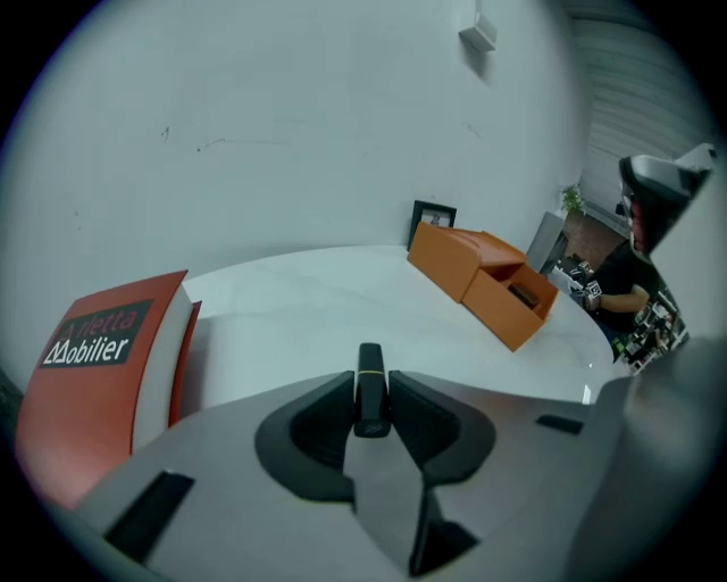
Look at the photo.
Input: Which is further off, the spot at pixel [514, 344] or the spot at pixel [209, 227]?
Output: the spot at pixel [209, 227]
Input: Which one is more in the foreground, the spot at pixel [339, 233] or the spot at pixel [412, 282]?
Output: the spot at pixel [412, 282]
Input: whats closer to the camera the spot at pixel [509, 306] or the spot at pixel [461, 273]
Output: the spot at pixel [509, 306]
